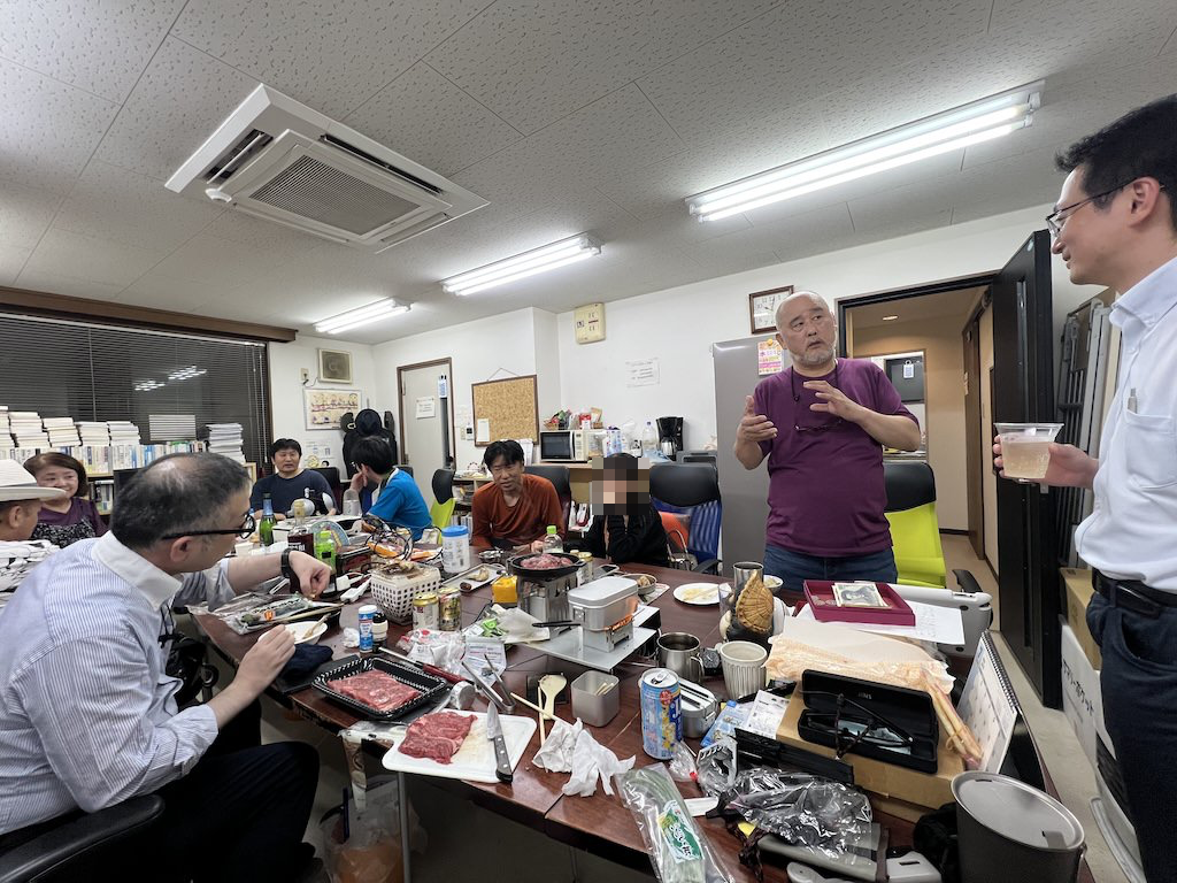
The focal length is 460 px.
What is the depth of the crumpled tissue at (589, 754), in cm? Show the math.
Opposite edges: (542, 744), (614, 791)
Actual size: about 16.9 cm
Apparent size = sqrt((614 - 542)^2 + (791 - 744)^2) = 86 px
Distance from the camera = focal length * actual size / apparent size = 460 * 16.9 / 86 = 90.4 cm
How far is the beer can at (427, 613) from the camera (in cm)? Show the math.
Opposite edges: (426, 593), (426, 629)
Actual size: about 12.4 cm
Apparent size = 629 - 593 = 36 px
Distance from the camera = focal length * actual size / apparent size = 460 * 12.4 / 36 = 158.4 cm
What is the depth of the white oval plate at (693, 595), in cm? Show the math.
Opposite edges: (672, 594), (719, 594)
Actual size: about 17.8 cm
Apparent size = 719 - 672 = 47 px
Distance from the camera = focal length * actual size / apparent size = 460 * 17.8 / 47 = 174.2 cm
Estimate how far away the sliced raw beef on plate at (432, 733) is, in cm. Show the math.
Opposite edges: (398, 750), (474, 716)
Actual size: about 18.1 cm
Apparent size = sqrt((474 - 398)^2 + (750 - 716)^2) = 83 px
Distance from the camera = focal length * actual size / apparent size = 460 * 18.1 / 83 = 100.3 cm
